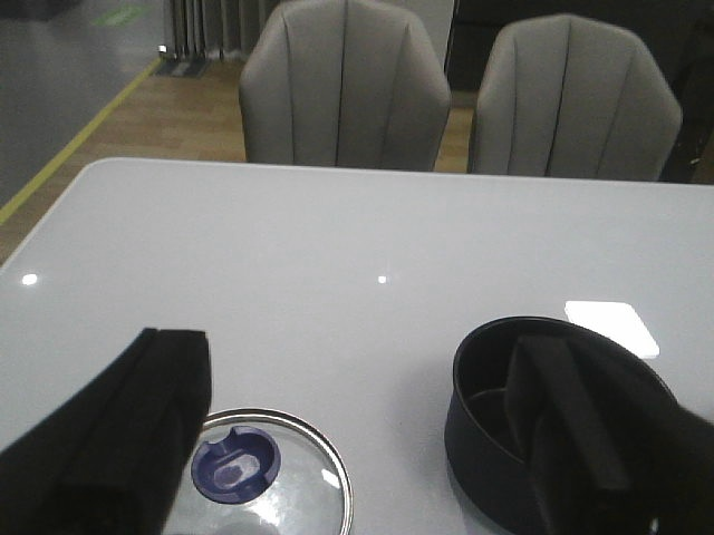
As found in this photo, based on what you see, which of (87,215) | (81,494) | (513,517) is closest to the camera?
(81,494)

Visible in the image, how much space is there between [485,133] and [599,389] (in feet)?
4.024

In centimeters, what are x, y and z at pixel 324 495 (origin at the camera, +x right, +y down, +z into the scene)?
(-2.6, 19.5, 42.4)

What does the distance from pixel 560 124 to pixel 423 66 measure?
15.11 inches

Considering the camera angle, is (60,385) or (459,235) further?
(459,235)

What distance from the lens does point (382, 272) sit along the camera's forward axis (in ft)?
2.230

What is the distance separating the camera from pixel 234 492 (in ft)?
1.385

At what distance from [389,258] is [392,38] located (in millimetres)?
771

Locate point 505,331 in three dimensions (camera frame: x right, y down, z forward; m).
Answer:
(0.131, 0.078, 0.484)

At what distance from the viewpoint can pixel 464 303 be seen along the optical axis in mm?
639

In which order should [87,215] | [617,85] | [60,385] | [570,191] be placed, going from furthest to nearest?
[617,85], [570,191], [87,215], [60,385]

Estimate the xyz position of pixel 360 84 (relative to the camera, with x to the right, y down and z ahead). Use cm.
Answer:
(0.7, -38.7, 133.4)

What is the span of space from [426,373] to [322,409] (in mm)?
110

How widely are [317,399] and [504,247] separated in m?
0.366

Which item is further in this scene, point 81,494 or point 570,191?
point 570,191

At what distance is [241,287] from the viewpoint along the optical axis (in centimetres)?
63.6

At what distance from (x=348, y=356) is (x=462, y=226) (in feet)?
1.030

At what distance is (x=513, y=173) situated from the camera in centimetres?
138.4

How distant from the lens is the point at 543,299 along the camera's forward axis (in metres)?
0.660

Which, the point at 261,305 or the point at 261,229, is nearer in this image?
the point at 261,305

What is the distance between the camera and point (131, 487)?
2.77 inches

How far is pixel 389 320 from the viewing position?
0.604m

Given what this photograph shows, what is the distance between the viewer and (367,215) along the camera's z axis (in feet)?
2.599
